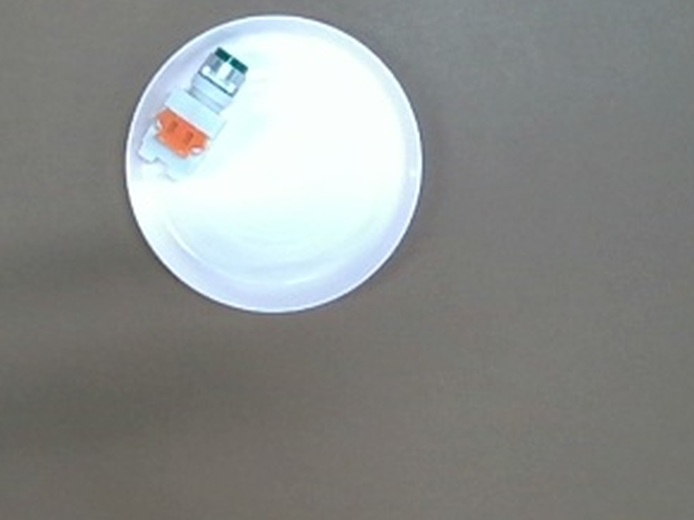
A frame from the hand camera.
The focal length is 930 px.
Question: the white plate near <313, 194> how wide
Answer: 18.5 cm

